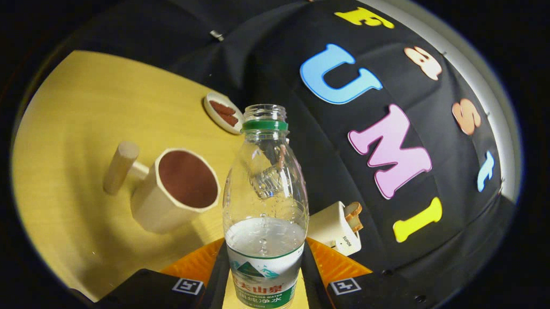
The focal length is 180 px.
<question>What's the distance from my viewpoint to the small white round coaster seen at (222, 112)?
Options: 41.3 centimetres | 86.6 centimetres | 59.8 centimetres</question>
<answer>59.8 centimetres</answer>
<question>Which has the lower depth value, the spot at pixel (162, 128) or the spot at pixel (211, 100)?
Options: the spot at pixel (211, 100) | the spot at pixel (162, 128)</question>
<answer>the spot at pixel (162, 128)</answer>
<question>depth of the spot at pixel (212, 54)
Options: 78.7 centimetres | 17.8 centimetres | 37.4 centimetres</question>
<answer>78.7 centimetres</answer>
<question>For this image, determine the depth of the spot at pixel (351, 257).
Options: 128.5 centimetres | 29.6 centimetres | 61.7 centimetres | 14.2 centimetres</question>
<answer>61.7 centimetres</answer>
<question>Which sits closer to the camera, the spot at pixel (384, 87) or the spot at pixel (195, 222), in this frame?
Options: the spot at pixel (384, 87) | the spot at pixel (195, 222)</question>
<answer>the spot at pixel (195, 222)</answer>
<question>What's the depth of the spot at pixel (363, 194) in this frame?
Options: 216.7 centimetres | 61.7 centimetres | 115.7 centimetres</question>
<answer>61.7 centimetres</answer>
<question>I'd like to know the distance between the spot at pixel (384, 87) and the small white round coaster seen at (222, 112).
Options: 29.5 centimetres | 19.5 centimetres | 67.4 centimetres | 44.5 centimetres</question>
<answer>67.4 centimetres</answer>
